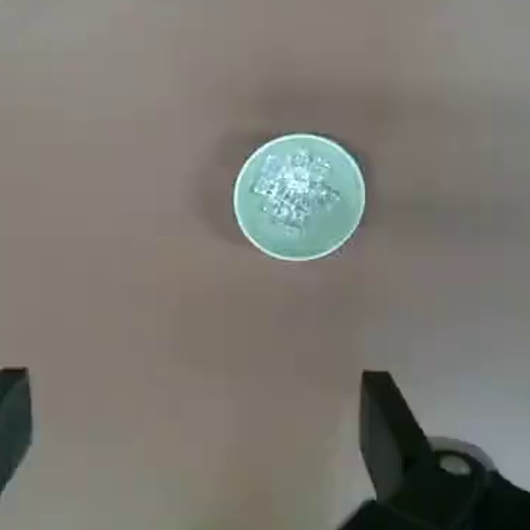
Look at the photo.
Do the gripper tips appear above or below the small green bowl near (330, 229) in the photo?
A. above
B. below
B.
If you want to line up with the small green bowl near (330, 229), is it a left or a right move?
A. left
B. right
B.
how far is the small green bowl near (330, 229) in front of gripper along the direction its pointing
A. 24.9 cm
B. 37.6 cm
B.
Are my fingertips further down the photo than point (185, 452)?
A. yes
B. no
B.
